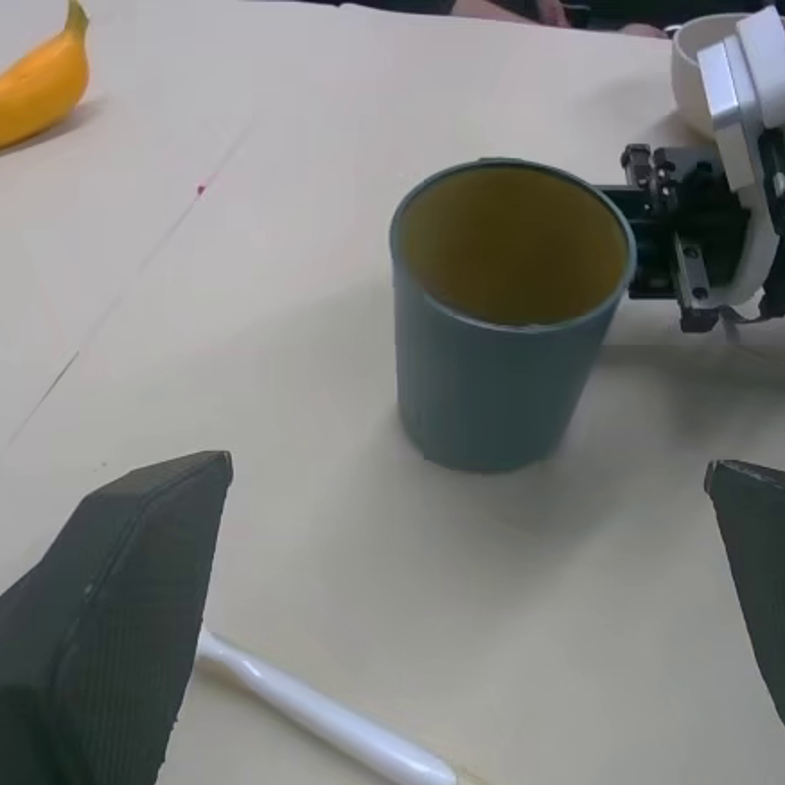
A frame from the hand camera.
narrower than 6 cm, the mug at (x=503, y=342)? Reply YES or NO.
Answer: NO.
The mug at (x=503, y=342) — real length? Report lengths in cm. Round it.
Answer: Roughly 12 cm.
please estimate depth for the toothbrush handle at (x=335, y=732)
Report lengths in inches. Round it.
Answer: Roughly 9 in.
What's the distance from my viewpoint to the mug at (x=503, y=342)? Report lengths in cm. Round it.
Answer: Roughly 24 cm.
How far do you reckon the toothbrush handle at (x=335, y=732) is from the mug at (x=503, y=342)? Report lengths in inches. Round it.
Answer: Roughly 5 in.
